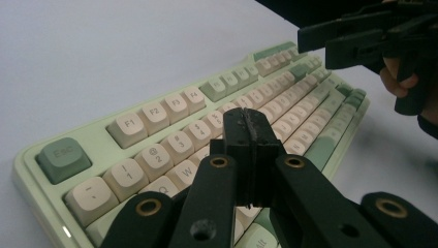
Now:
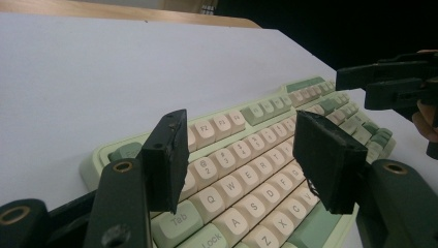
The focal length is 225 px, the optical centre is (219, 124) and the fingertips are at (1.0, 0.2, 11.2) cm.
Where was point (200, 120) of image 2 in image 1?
[150, 103]
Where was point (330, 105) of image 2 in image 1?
[300, 71]
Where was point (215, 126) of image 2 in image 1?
[167, 108]
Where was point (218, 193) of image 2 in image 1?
[172, 182]
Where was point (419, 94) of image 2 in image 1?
[381, 47]
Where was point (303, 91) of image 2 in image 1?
[271, 58]
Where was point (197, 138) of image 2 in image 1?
[146, 124]
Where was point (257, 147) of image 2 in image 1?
[218, 124]
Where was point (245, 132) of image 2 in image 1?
[205, 110]
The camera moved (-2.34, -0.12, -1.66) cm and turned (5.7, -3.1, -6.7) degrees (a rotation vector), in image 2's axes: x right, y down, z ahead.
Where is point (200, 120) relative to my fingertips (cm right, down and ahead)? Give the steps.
In image 1: (150, 103)
Lens distortion: small
Without the rotation = (150, 103) rotated by (-5.7, 3.1, 6.7) degrees = (165, 119)
Disparity in x = 165 - 200 = -35 px
Pixels from centre = 165 - 219 = -54 px
Depth = (focal length * move right - pixels from centre * move ahead) / disparity = (225 * (-2.34) - (-54) * (-1.66)) / (-35) = (-526.5 - 89.64) / (-35) = -616.14 / (-35) = 17.6 cm
Right of the camera = (x - centre x) * depth / focal length = (200 - 219) * 17.6 / 225 = -1.5 cm
Down from the camera = (y - centre y) * depth / focal length = (120 - 124) * 17.6 / 225 = -0.3 cm
From the fingertips = (right, down, depth) - fingertips = (-1.5, -0.3, 17.6) - (1.0, 0.2, 11.2) = (-2.5, -0.5, 6.4) cm
Would closing now pinch that exact spot? no
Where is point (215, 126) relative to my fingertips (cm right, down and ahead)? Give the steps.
In image 1: (167, 108)
Lens distortion: small
Without the rotation = (167, 108) rotated by (-5.7, 3.1, 6.7) degrees = (181, 125)
Disparity in x = 181 - 215 = -34 px
Pixels from centre = 181 - 219 = -38 px
Depth = (focal length * move right - pixels from centre * move ahead) / disparity = (225 * (-2.34) - (-38) * (-1.66)) / (-34) = (-526.5 - 63.08) / (-34) = -589.58 / (-34) = 17.3 cm
Right of the camera = (x - centre x) * depth / focal length = (215 - 219) * 17.3 / 225 = -0.3 cm
Down from the camera = (y - centre y) * depth / focal length = (126 - 124) * 17.3 / 225 = 0.2 cm
From the fingertips = (right, down, depth) - fingertips = (-0.3, 0.2, 17.3) - (1.0, 0.2, 11.2) = (-1.3, 0.0, 6.1) cm
Would closing now pinch that exact spot? no
